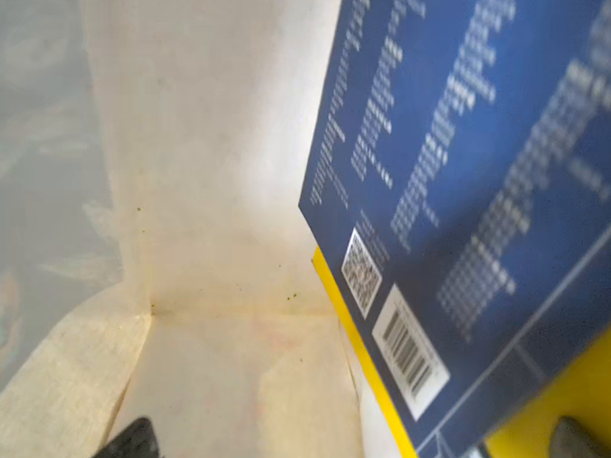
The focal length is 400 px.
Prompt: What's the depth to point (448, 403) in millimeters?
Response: 117 mm

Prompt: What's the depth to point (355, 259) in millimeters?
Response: 156 mm

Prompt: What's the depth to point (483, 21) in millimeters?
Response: 88 mm

